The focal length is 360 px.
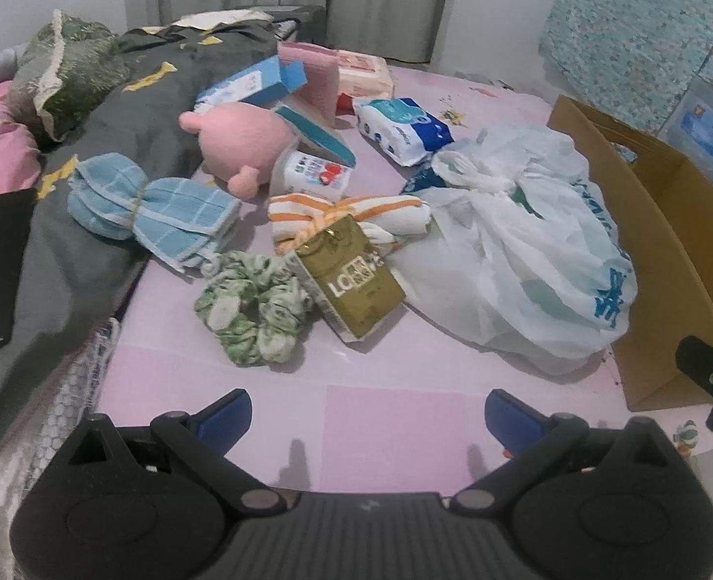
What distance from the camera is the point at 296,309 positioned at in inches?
9.45

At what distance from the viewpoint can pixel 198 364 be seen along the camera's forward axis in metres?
0.232

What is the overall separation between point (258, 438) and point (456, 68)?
2330mm

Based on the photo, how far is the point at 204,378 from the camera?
22.7 centimetres

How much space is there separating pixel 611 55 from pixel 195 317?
1.788 m

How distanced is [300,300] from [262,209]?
0.129 meters

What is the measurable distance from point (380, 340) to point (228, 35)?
1.986 feet

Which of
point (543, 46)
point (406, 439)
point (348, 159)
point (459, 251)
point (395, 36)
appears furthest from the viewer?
point (395, 36)

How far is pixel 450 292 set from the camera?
25.1cm

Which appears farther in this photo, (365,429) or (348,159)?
(348,159)

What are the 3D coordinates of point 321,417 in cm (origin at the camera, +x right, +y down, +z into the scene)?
(-2.3, 8.2, 22.4)

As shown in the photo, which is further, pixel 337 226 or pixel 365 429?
pixel 337 226

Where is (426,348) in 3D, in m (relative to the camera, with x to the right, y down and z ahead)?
(0.052, 0.043, 0.265)

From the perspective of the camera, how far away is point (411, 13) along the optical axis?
5.952 feet

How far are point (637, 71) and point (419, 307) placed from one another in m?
1.513

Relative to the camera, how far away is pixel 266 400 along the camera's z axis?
0.741 feet

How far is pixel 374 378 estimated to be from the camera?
246mm

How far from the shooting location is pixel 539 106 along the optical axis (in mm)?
656

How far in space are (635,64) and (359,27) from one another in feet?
5.523

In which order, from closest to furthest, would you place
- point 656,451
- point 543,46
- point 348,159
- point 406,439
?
point 656,451
point 406,439
point 348,159
point 543,46

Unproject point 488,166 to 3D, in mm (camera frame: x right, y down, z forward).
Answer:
(101, -97, 258)

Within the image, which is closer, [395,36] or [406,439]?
[406,439]

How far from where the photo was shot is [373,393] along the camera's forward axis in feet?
0.783
